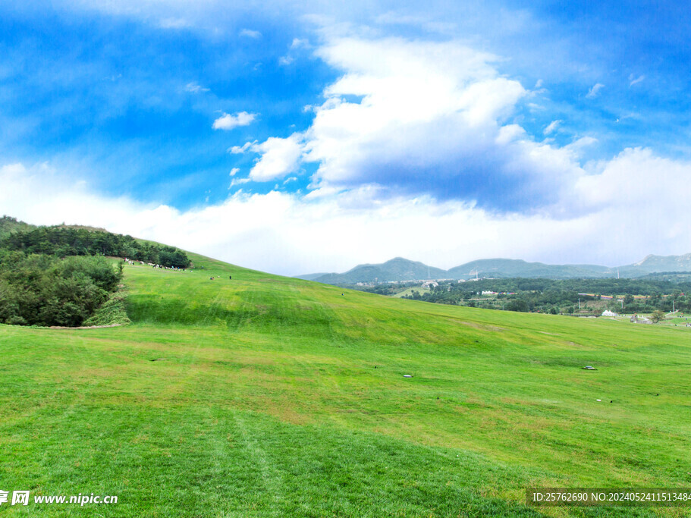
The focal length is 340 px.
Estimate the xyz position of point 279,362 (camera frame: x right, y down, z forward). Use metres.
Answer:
(-5.91, 9.36, 30.73)

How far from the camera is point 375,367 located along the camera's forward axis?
3182 cm

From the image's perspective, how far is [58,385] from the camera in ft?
59.2

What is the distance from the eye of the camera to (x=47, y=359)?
22637 millimetres

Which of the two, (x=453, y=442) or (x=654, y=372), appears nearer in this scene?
(x=453, y=442)

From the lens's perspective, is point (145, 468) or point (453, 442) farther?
point (453, 442)

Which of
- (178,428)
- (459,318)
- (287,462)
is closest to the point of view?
(287,462)

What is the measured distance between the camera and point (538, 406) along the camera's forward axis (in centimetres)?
2141

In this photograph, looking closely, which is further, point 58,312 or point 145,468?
point 58,312

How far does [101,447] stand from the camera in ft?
41.0

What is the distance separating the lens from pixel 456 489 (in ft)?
36.6

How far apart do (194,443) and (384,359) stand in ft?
82.4

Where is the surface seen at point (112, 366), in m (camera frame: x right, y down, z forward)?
(-15.93, 7.42, 23.52)

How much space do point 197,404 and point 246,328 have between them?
3052cm

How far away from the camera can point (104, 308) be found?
5138 centimetres

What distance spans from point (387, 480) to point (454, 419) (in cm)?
842

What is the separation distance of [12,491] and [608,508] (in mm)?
17344

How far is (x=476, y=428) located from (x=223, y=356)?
2235 centimetres

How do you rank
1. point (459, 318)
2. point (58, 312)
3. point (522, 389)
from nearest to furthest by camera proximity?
point (522, 389), point (58, 312), point (459, 318)

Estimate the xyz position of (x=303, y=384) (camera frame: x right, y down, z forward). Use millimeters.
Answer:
(-3035, 8969, 24480)

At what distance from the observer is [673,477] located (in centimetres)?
1247

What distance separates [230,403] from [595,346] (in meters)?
52.5

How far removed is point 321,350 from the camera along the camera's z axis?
3941 centimetres
